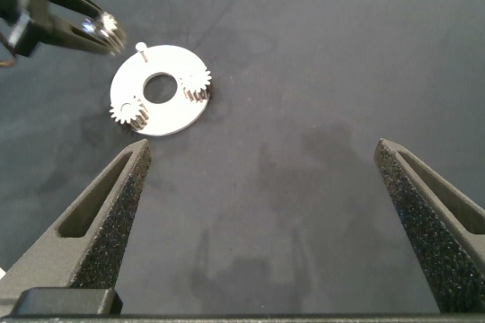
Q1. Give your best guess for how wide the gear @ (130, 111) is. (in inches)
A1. 1.5in, roughly.

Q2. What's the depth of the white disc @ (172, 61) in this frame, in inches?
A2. About 16.1in.

